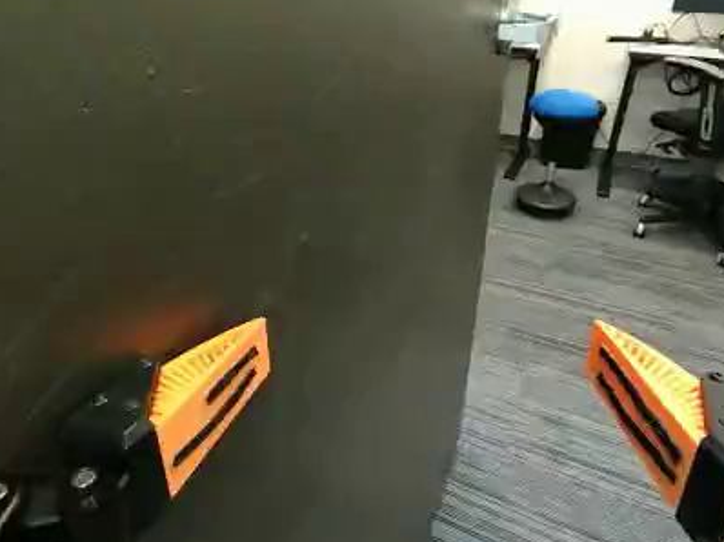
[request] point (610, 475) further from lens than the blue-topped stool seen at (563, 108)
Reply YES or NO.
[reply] NO
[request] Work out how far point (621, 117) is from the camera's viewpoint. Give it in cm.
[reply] 235.5 centimeters
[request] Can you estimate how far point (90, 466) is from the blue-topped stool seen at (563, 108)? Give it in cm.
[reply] 209.5 centimeters
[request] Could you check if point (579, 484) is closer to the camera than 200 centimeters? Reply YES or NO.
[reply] YES
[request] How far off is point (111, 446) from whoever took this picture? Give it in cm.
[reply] 12.3 centimeters
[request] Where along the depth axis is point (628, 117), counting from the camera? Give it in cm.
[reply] 250.6 centimeters
